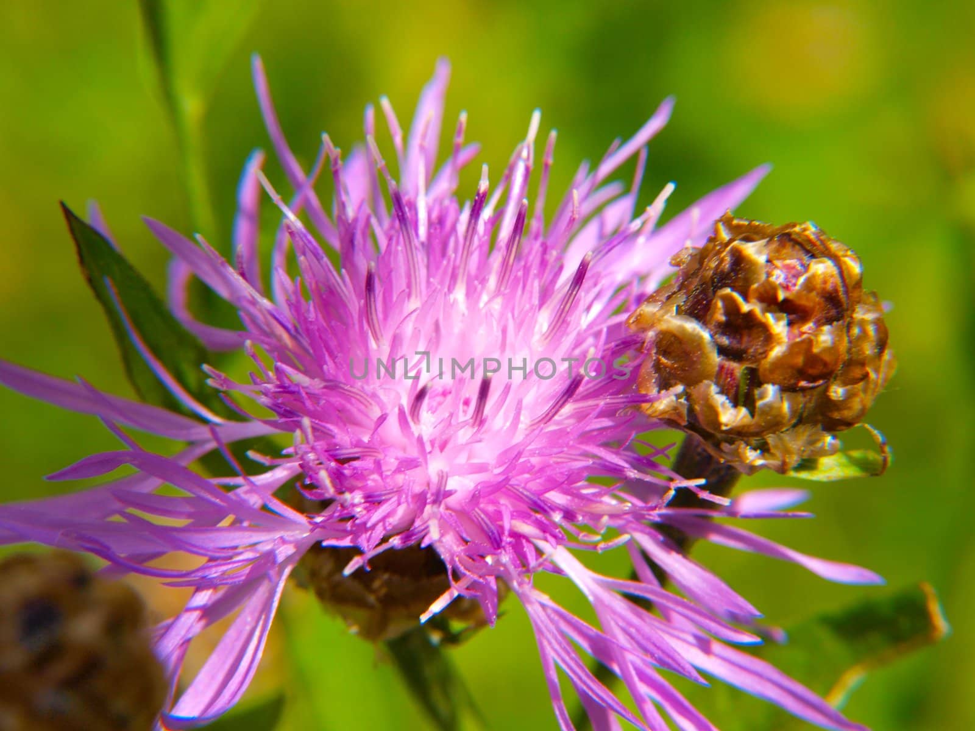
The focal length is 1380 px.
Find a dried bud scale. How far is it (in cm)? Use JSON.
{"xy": [763, 344], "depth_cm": 7.0}
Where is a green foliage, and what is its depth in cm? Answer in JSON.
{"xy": [141, 319], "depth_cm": 7.5}
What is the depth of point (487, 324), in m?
0.079
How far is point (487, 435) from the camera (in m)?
0.076
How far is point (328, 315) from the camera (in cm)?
7.8
